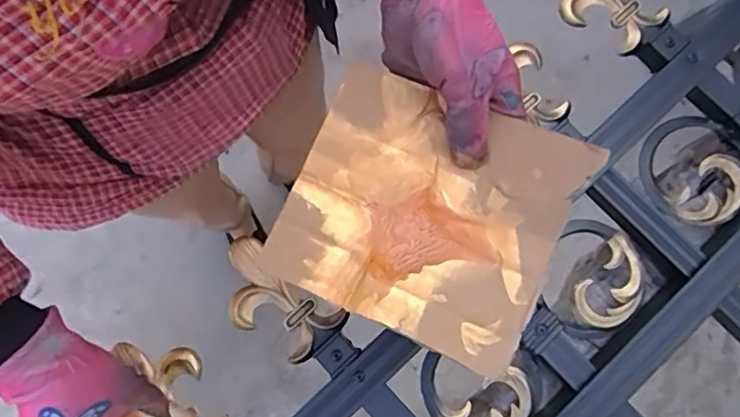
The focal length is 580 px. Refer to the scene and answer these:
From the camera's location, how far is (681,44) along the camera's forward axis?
51.8cm

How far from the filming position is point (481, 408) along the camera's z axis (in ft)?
1.692

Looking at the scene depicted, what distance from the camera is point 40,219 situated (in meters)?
0.498

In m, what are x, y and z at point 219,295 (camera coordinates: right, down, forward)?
(-0.315, 0.182, 1.225)

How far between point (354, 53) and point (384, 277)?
3.286 feet

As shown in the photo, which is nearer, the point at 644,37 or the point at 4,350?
the point at 4,350

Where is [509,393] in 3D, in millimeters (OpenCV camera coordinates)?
(121, 161, 509)

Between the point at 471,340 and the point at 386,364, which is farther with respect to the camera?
the point at 386,364

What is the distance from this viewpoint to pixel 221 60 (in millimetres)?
403

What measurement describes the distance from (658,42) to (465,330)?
35.7 centimetres

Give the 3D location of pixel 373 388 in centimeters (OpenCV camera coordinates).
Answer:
(0.3, 14.5, 47.1)

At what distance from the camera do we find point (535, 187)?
33.5cm

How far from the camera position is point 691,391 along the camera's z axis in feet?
3.914

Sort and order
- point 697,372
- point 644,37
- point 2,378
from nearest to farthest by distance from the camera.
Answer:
point 2,378
point 644,37
point 697,372

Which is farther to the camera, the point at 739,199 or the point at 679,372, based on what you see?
the point at 679,372

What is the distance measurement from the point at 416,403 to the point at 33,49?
379 millimetres

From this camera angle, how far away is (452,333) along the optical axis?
13.10 inches

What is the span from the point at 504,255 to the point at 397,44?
0.447ft

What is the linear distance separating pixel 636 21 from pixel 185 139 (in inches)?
16.30

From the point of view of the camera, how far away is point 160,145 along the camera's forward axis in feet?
1.412

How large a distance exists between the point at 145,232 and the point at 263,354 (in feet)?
1.161

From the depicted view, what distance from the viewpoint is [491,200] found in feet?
1.117

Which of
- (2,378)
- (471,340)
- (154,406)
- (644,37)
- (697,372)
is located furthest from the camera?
(697,372)
